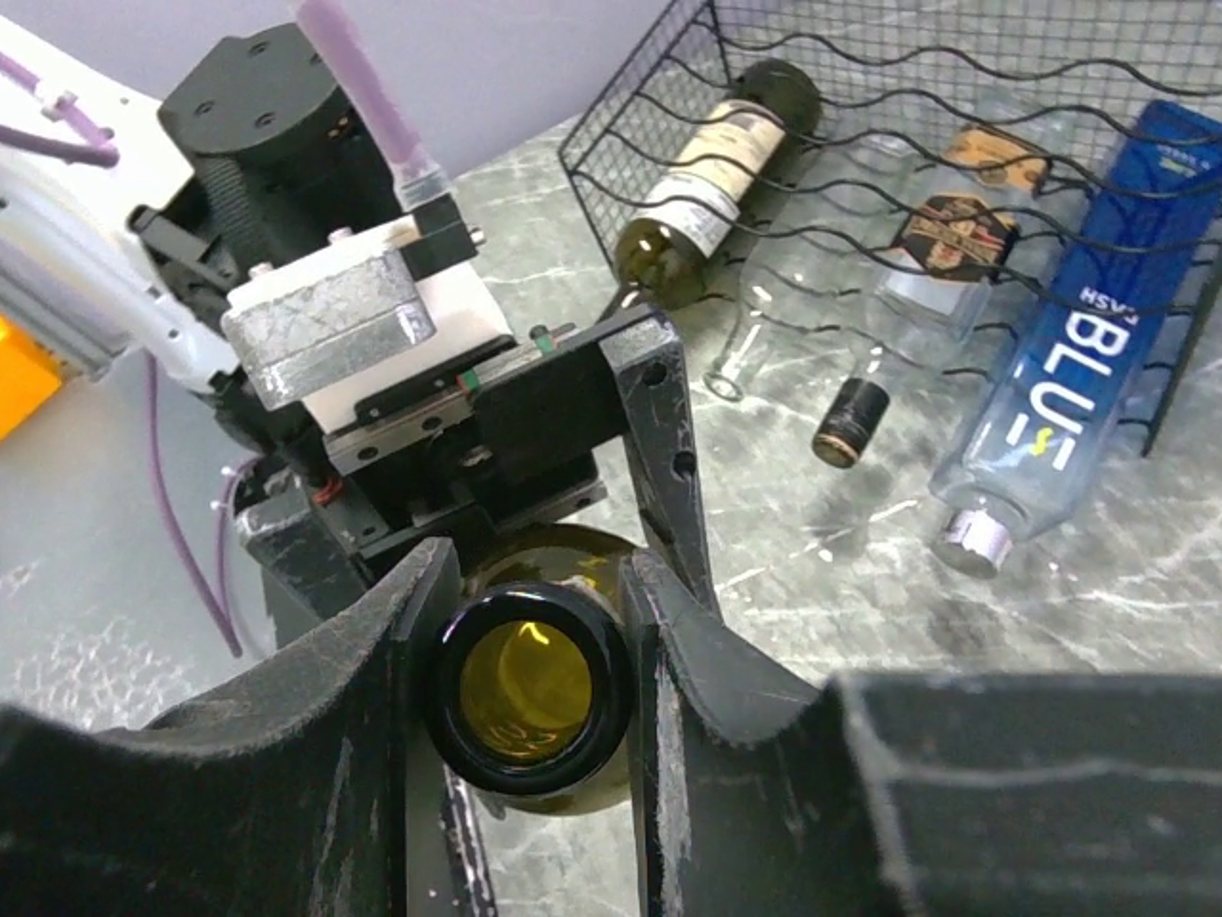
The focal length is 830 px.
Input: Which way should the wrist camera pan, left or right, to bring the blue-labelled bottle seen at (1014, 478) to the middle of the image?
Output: right
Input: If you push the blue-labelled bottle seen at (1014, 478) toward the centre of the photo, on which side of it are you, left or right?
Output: right
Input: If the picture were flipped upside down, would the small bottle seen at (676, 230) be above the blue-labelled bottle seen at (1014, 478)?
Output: no
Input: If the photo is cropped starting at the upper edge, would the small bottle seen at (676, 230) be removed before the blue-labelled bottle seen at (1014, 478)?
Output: yes
